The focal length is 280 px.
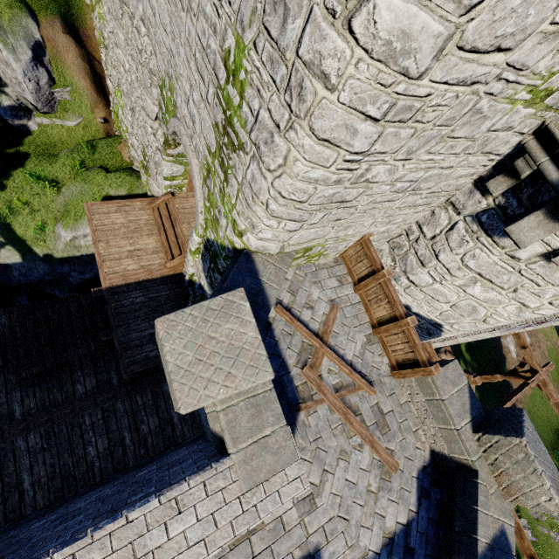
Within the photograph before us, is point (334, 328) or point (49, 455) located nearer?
point (334, 328)

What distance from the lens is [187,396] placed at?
3705 mm

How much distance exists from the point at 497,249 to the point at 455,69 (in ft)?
15.2

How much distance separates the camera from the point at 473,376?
547 inches

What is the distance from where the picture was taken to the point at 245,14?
3547mm

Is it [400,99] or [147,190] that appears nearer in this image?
[400,99]

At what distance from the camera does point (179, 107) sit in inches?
274

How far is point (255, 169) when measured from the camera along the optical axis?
13.9 feet

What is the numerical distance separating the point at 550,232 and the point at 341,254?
4.08 m

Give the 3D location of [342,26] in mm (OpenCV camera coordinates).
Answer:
(542, -2165, 2393)

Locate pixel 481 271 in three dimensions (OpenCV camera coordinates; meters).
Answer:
(4.72, -0.19, 6.52)

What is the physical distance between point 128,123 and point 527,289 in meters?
13.7

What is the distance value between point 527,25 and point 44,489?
535 inches

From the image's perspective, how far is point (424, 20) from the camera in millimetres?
2158

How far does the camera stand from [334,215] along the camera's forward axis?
4906 mm

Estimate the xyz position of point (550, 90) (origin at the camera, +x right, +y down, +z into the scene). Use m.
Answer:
(3.53, -2.46, 3.64)

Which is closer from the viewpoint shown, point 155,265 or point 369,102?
point 369,102

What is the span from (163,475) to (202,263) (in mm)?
5416

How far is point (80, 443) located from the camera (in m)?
8.83

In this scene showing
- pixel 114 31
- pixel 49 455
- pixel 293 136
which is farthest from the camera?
pixel 114 31

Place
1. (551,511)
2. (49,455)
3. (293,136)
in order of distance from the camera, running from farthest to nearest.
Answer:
(49,455) > (551,511) > (293,136)

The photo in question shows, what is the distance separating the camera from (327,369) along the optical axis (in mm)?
6359

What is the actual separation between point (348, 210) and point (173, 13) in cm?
563
